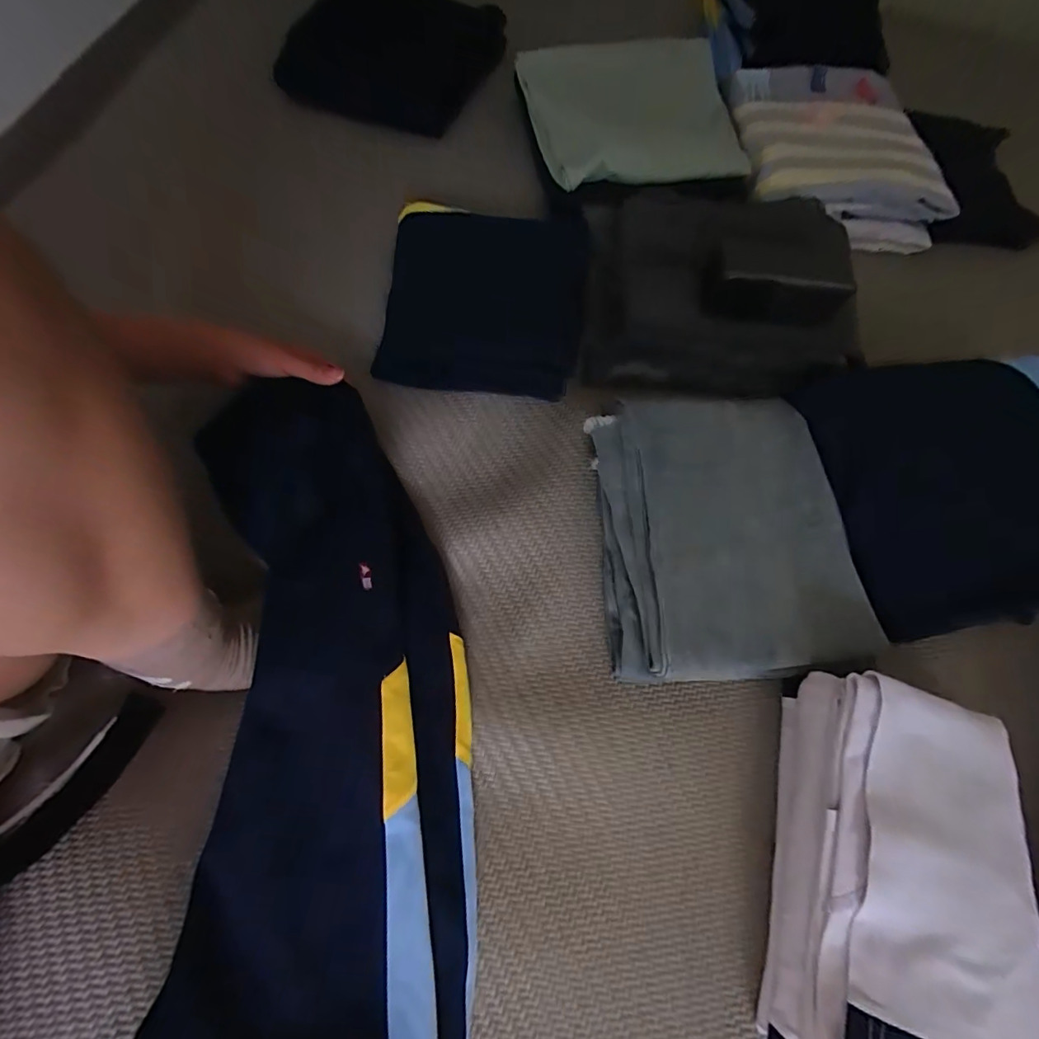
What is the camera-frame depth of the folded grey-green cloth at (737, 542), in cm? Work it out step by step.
Edges: (608, 642), (888, 642)
Actual span parallel to the image plane ≈ 25.7 cm
Apparent span = 888 - 608 = 280 px
Focal length ≈ 490 px
Depth = focal length · actual span / apparent span = 490 · 25.7 / 280 = 45.0 cm
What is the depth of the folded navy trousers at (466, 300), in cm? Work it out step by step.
Edges: (387, 295), (583, 317)
Actual span parallel to the image plane ≈ 21.7 cm
Apparent span = √((583 - 387)² + (317 - 295)²) = 197 px
Depth = focal length · actual span / apparent span = 490 · 21.7 / 197 = 54.0 cm
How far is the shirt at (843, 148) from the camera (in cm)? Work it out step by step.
Edges: (727, 82), (958, 211)
Actual span parallel to the image plane ≈ 35.6 cm
Apparent span = √((958 - 727)² + (211 - 82)²) = 265 px
Depth = focal length · actual span / apparent span = 490 · 35.6 / 265 = 65.8 cm
